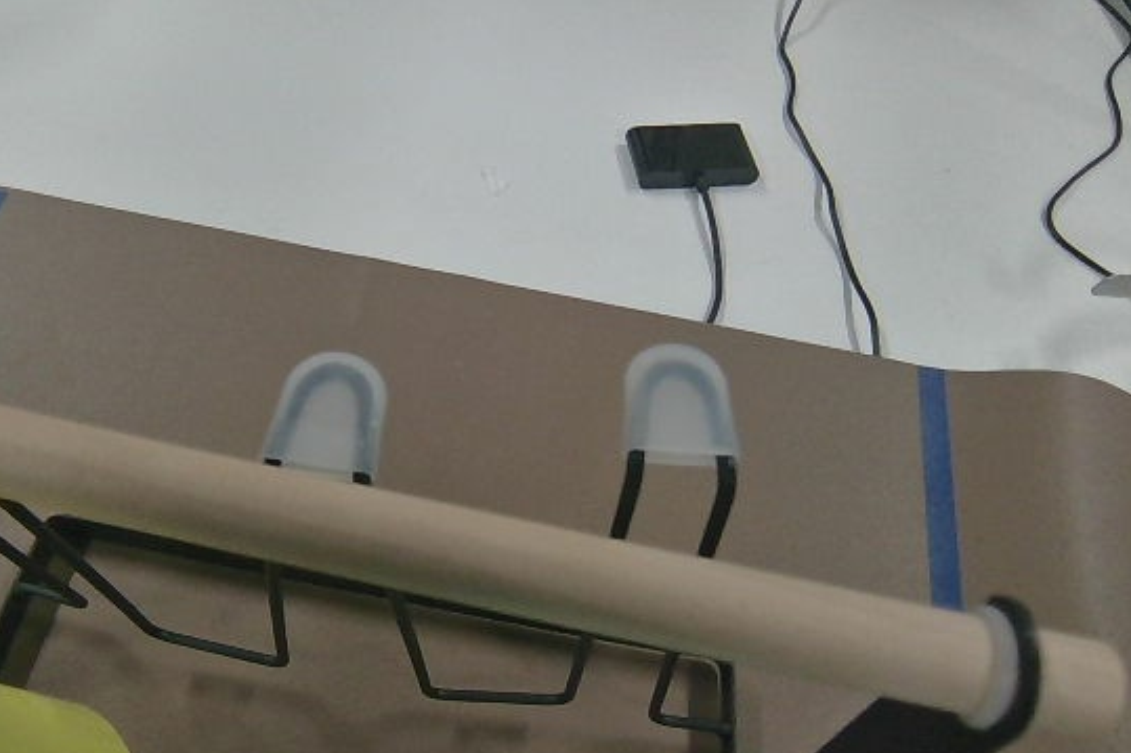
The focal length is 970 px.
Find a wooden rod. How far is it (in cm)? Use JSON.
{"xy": [876, 644], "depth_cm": 13.4}
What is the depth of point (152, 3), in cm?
68.8
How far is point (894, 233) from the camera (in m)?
0.585
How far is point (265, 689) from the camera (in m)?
0.306
